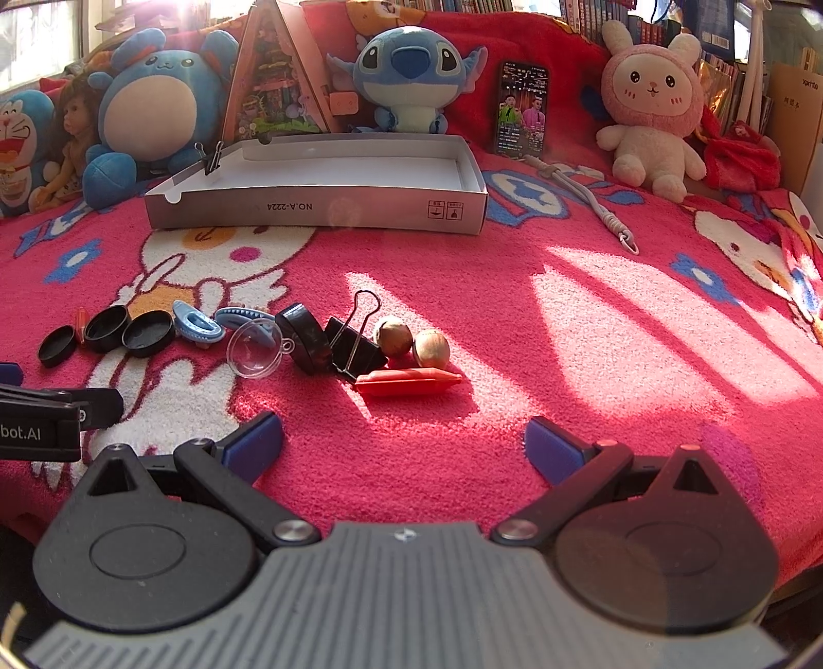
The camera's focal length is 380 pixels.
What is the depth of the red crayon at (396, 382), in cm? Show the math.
Real size ≈ 4.6 cm
Edge pixels: (355, 384), (461, 379)
Size in the image = √((461 - 355)² + (384 - 379)²) = 106 px
Distance from the camera = focal length × real size / size in the image = 380 × 4.6 / 106 = 16.5 cm
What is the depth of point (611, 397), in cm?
16.4
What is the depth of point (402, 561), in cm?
4.9
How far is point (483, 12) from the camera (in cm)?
47.3
